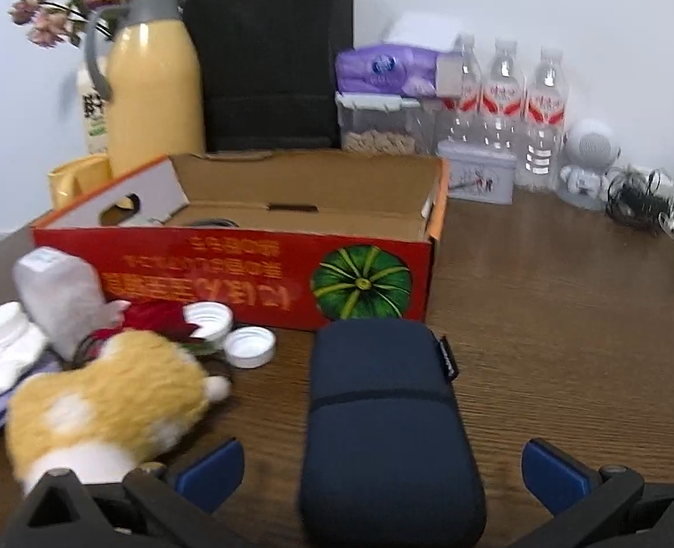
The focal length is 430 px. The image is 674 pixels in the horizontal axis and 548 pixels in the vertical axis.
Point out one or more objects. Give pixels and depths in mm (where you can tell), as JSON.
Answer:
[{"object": "open red box", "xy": [246, 276], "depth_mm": 263}, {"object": "clear tub", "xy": [64, 293]}, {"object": "dark blue pouch", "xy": [387, 420], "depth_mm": 171}, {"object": "plush toy", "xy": [107, 403], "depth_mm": 150}, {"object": "red flower", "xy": [159, 319], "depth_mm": 209}]

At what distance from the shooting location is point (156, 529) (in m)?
0.066

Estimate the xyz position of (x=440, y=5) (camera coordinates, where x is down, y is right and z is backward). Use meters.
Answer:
(-0.411, 0.138, -0.540)

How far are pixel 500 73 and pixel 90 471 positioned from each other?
0.639 m

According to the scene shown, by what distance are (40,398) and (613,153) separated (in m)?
0.666

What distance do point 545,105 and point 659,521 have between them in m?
0.591

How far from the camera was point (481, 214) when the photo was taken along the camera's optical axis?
484mm

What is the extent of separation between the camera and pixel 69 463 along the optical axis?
0.124 metres

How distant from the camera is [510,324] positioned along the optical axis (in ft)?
0.923

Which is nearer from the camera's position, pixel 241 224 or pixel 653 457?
pixel 653 457

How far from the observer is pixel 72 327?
24.1cm

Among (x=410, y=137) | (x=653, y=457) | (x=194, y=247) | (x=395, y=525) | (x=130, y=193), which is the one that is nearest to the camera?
(x=395, y=525)

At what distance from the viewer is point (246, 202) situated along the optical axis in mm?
496

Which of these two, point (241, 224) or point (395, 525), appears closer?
point (395, 525)

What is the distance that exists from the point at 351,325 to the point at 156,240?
0.462ft

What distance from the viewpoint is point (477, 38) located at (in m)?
0.546

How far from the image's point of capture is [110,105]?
0.472 m

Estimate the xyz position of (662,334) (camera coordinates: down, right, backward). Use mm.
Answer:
(39, 254, -264)
